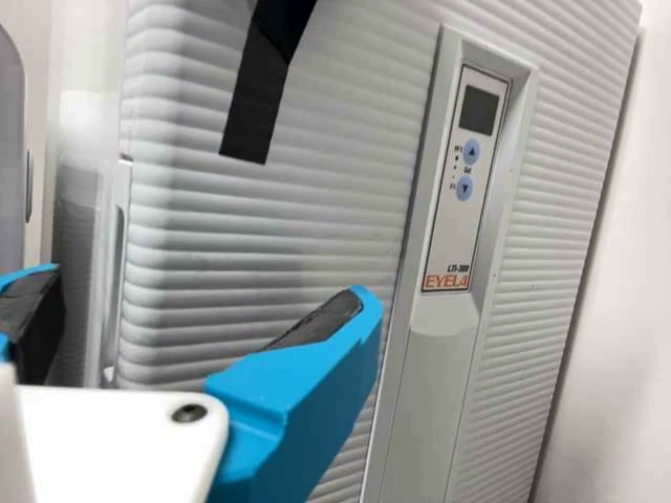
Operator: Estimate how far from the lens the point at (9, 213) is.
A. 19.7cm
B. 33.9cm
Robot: A
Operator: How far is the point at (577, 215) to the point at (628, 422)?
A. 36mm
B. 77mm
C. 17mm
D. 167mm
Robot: D
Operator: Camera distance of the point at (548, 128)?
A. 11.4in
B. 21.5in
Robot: A
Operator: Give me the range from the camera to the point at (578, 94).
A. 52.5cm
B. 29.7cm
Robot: B
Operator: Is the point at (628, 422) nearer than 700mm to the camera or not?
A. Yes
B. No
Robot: A
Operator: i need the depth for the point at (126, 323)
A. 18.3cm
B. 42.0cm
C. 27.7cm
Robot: A
